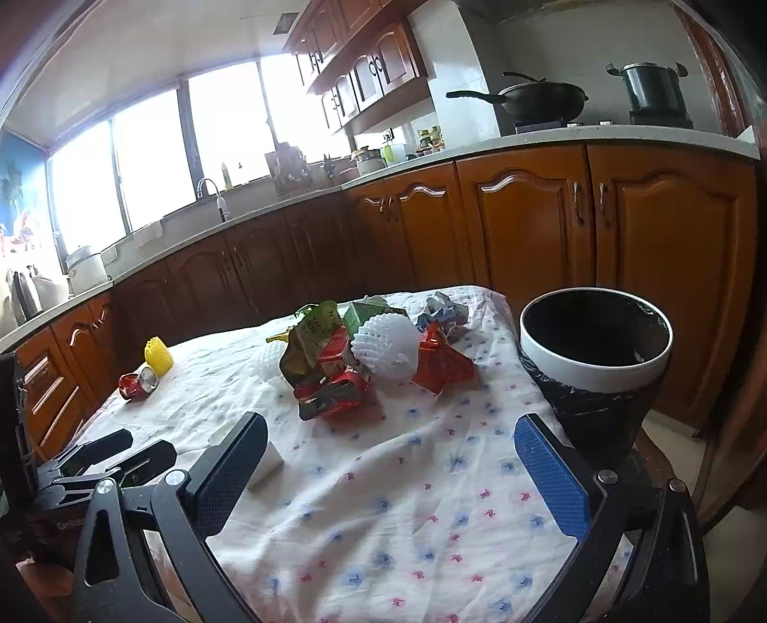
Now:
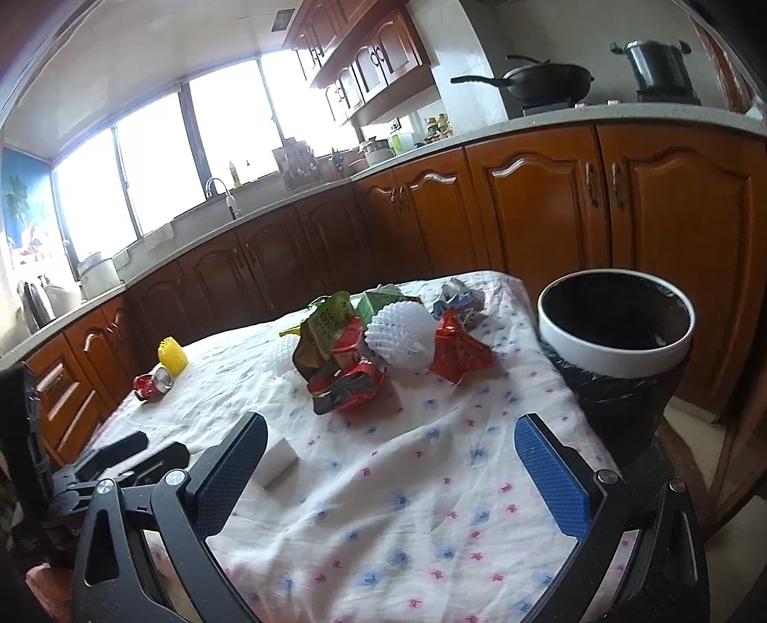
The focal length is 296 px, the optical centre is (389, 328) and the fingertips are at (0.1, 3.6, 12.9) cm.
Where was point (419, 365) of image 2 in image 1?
[403, 376]
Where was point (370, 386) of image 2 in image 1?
[355, 394]
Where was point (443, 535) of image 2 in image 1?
[424, 538]
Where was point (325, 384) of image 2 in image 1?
[311, 390]
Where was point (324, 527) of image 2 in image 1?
[310, 529]
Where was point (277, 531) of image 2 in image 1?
[263, 532]
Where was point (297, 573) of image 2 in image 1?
[283, 572]
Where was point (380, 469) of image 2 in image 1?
[364, 474]
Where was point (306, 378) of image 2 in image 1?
[292, 384]
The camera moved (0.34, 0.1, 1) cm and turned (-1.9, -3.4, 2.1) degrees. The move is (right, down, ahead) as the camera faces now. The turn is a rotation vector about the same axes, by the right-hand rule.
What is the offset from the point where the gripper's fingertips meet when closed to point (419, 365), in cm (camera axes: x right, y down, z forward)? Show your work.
Same point in image 1: (403, 376)
Lens distortion: small
With the camera's turn undone = (403, 376) rotated by (1.9, 3.4, -2.1) degrees = (422, 365)
Disparity in x = 422 - 419 = 3 px, too small to triangulate
Depth ≈ 29.1 cm
Right of the camera = (x - centre x) · depth / focal length = (419 - 389) · 29.1 / 296 = 2.9 cm
Down from the camera = (y - centre y) · depth / focal length = (365 - 328) · 29.1 / 296 = 3.6 cm
From the fingertips = (right, down, depth) - fingertips = (2.9, 3.6, 29.1) - (0.1, 3.6, 12.9) = (2.8, 0.0, 16.2) cm
Between the fingers? no
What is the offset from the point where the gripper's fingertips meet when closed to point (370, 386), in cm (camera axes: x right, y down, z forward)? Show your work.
Same point in image 1: (355, 394)
Lens distortion: small
With the camera's turn undone = (355, 394) rotated by (1.9, 3.4, -2.1) degrees = (375, 384)
Disparity in x = 375 - 370 = 5 px, too small to triangulate
Depth ≈ 25.7 cm
Right of the camera = (x - centre x) · depth / focal length = (370 - 389) · 25.7 / 296 = -1.6 cm
Down from the camera = (y - centre y) · depth / focal length = (386 - 328) · 25.7 / 296 = 5.0 cm
From the fingertips = (right, down, depth) - fingertips = (-1.6, 5.0, 25.7) - (0.1, 3.6, 12.9) = (-1.7, 1.4, 12.8) cm
Between the fingers? no
